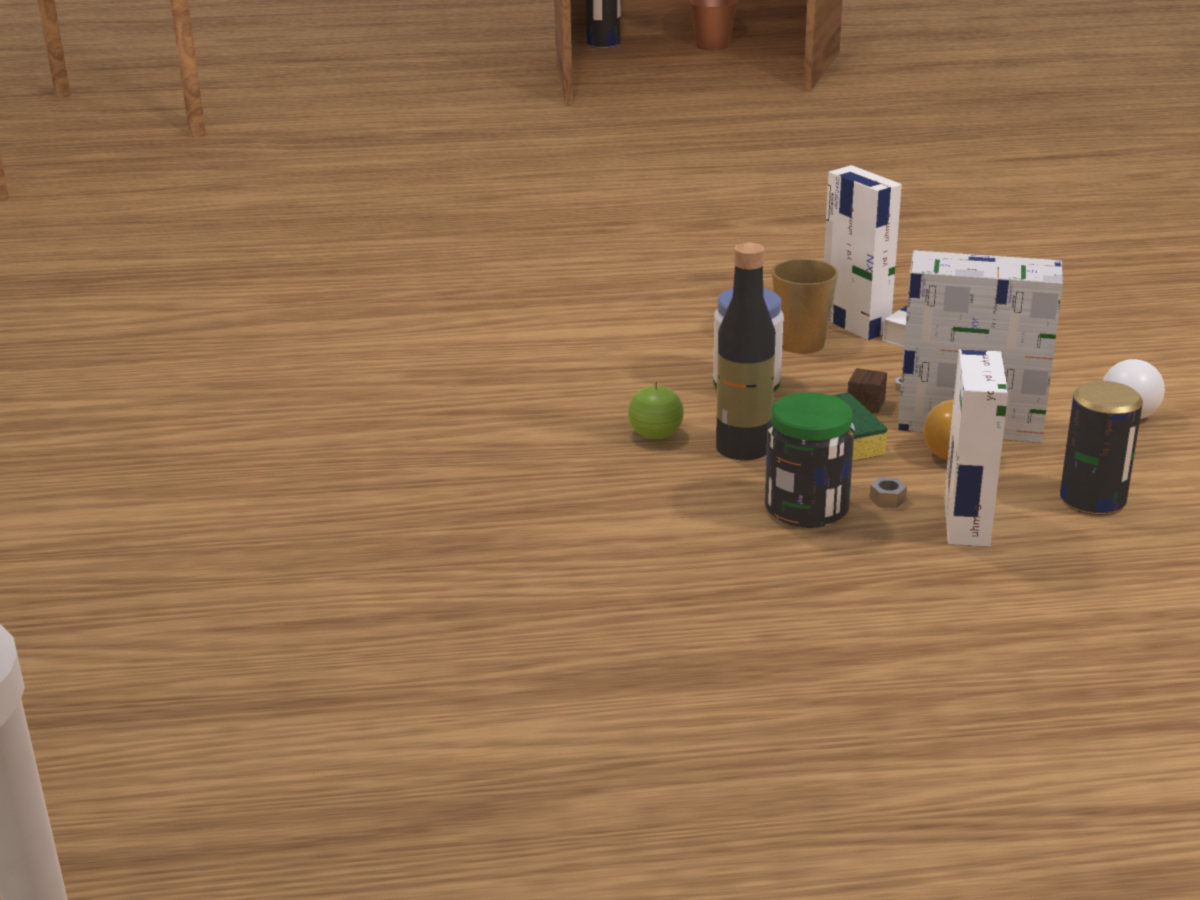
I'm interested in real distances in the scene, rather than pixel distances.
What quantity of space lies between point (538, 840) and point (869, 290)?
0.962 metres

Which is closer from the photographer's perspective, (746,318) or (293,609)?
(293,609)

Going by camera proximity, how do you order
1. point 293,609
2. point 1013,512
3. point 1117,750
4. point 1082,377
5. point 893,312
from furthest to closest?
point 893,312 > point 1082,377 > point 1013,512 > point 293,609 > point 1117,750

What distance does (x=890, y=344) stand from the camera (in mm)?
2015

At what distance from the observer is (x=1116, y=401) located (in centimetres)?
160.9

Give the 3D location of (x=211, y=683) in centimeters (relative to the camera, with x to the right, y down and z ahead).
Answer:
(-33.8, 20.3, 143.6)

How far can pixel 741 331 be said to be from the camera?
5.577ft

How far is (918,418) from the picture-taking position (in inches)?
71.18

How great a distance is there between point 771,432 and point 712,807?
17.91 inches

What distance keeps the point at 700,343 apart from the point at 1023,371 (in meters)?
0.427

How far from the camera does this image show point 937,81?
2978 mm

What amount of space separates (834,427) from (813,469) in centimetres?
4.7

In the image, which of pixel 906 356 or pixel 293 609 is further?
pixel 906 356

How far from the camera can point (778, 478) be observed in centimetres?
162.9

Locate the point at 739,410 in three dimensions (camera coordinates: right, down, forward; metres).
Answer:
(0.147, -0.042, 1.739)

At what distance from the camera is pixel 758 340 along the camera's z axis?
1702mm

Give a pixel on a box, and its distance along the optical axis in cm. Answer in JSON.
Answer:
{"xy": [975, 447], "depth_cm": 155.9}

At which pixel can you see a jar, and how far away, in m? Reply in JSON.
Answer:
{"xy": [809, 459], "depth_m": 1.601}

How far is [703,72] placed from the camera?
3.052 m
